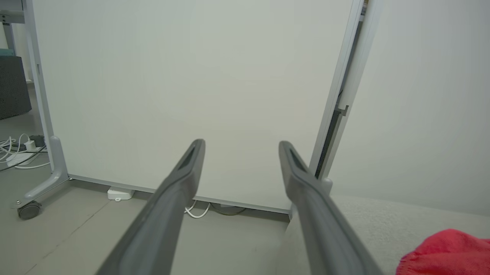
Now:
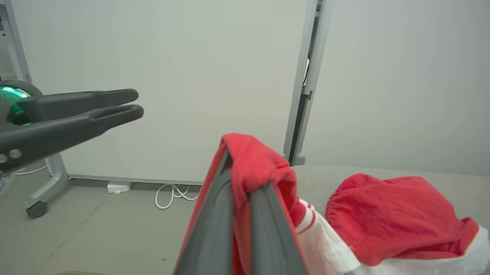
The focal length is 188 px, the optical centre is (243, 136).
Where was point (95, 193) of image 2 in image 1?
[94, 198]
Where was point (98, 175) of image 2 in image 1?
[99, 178]
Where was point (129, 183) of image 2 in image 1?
[131, 191]
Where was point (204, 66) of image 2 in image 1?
[226, 69]
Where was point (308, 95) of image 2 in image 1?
[343, 110]
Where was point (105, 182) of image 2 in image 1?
[106, 187]
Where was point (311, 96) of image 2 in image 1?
[346, 111]
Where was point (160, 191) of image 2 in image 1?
hidden
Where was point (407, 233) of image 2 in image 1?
out of view
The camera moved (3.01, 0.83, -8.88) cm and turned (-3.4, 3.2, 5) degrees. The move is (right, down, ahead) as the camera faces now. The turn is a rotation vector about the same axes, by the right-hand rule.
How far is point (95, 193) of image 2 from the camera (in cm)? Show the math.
In image 1: (94, 198)
Lens distortion: small
Corrected for the turn = (94, 198) rotated by (3.4, -3.2, -5) degrees = (85, 202)
Disparity in x = 85 - 95 = -10 px
Pixels from centre = 85 - 243 = -158 px
Depth = (focal length * move right - pixels from centre * move ahead) / disparity = (188 * 3.01 - (-158) * (-8.88)) / (-10) = (565.88 - 1403.04) / (-10) = -837.16 / (-10) = 83.7 cm
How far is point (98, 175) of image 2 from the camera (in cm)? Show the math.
In image 1: (99, 178)
Lens distortion: small
Corrected for the turn = (99, 178) rotated by (3.4, -3.2, -5) degrees = (88, 181)
Disparity in x = 88 - 98 = -10 px
Pixels from centre = 88 - 243 = -155 px
Depth = (focal length * move right - pixels from centre * move ahead) / disparity = (188 * 3.01 - (-155) * (-8.88)) / (-10) = (565.88 - 1376.4) / (-10) = -810.52 / (-10) = 81.1 cm
